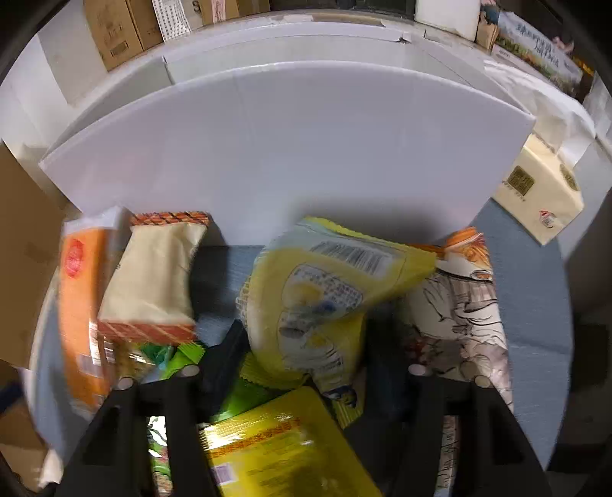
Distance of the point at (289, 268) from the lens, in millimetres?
86 millimetres
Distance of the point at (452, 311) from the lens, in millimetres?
90 millimetres
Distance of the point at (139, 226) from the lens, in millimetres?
118 millimetres
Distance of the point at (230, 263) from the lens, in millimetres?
159 millimetres
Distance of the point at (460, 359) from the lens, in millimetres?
81 millimetres
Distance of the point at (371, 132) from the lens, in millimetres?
76 millimetres
